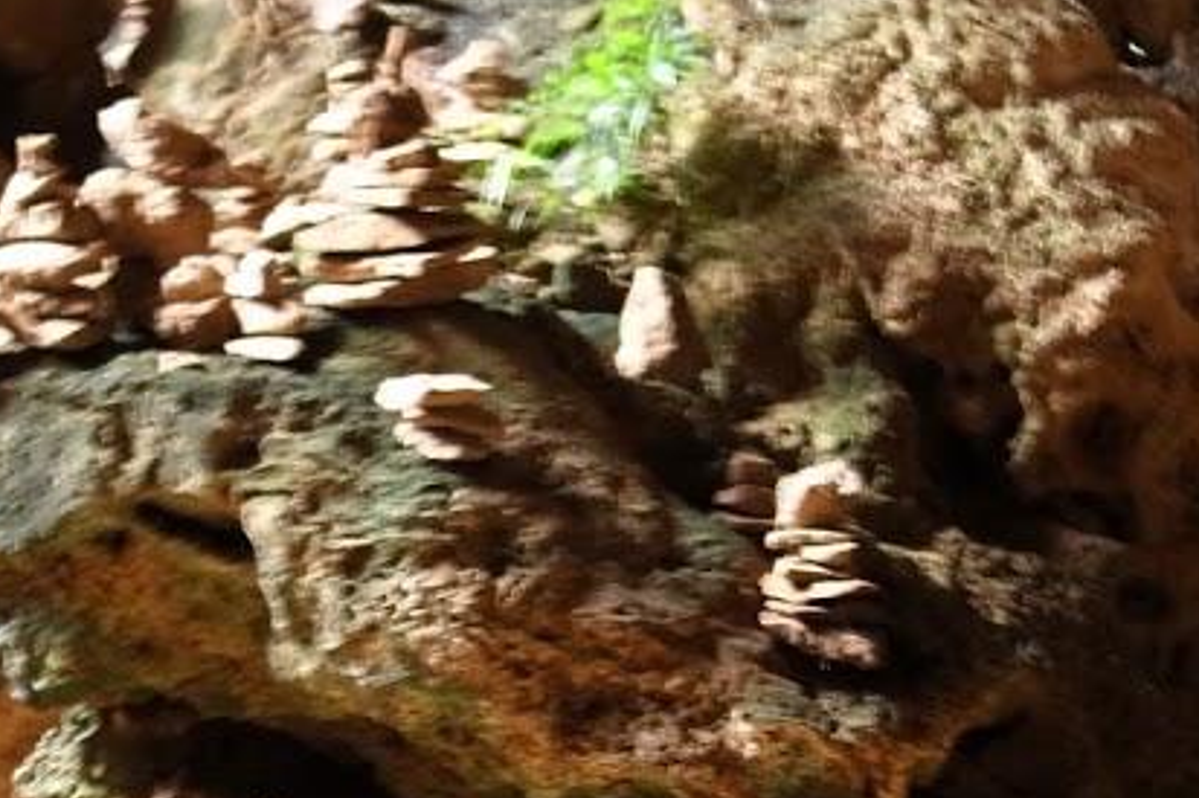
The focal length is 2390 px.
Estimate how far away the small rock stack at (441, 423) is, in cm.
338.3
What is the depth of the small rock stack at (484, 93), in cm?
416.0
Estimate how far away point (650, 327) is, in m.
3.852
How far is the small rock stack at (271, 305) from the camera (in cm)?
357.2
